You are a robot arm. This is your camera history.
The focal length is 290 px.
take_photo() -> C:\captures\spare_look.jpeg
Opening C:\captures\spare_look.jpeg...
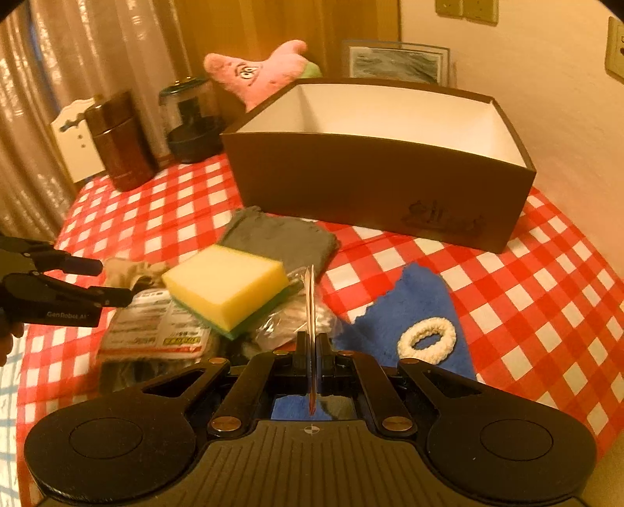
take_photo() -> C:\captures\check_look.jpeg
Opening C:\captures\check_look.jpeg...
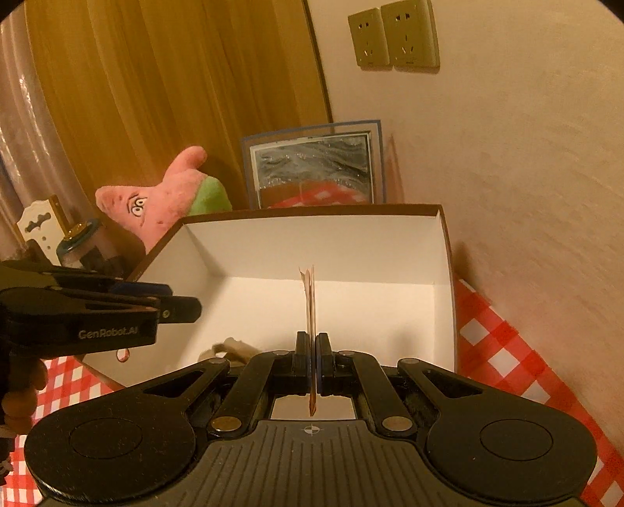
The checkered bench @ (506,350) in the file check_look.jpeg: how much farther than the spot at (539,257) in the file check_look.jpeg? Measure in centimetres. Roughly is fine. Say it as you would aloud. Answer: four centimetres
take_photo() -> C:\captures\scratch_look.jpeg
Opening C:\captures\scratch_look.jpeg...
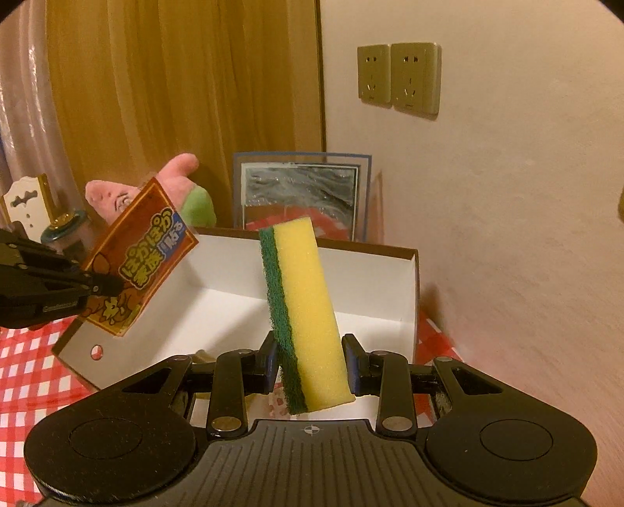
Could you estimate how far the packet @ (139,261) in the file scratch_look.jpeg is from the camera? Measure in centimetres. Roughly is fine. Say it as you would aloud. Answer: twenty-two centimetres
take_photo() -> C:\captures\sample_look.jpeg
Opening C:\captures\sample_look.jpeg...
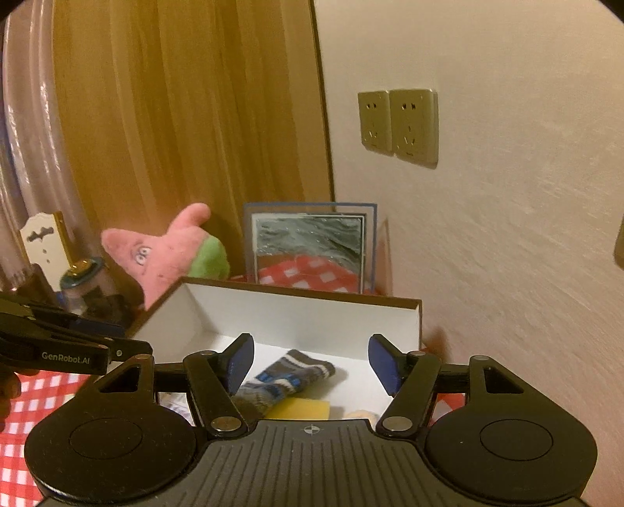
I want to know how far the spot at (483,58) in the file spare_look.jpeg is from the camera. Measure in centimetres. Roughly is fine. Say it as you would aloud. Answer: thirty-five centimetres
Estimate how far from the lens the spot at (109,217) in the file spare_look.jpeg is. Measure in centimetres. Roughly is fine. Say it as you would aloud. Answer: forty-four centimetres
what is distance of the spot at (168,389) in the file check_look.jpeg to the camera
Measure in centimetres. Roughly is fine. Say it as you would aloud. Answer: seven centimetres
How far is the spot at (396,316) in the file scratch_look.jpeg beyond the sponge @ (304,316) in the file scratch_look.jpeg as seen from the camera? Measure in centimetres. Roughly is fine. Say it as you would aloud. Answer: twenty-three centimetres
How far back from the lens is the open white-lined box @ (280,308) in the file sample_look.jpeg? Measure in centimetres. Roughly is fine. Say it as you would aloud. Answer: thirty-eight centimetres
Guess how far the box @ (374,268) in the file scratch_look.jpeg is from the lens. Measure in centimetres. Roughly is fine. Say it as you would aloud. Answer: thirty-two centimetres
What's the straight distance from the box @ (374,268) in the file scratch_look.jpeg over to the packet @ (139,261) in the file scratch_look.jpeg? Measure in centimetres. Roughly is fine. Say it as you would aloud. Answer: twenty-four centimetres
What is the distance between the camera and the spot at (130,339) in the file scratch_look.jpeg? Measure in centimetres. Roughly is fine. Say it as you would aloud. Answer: thirty-three centimetres
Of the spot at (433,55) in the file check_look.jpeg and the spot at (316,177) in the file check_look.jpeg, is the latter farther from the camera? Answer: yes
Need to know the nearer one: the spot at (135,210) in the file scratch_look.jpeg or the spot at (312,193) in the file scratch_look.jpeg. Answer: the spot at (135,210) in the file scratch_look.jpeg
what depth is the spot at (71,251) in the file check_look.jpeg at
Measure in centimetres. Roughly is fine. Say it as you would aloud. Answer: thirty-five centimetres
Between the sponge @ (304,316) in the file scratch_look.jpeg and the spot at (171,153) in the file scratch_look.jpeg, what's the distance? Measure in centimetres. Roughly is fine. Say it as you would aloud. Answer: forty-seven centimetres
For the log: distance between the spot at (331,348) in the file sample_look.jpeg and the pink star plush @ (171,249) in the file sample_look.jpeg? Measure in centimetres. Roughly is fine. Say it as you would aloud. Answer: thirty centimetres
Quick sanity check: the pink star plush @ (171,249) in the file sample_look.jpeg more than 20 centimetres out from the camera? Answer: yes
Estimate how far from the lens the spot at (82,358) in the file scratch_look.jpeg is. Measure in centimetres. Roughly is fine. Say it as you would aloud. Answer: twenty-four centimetres
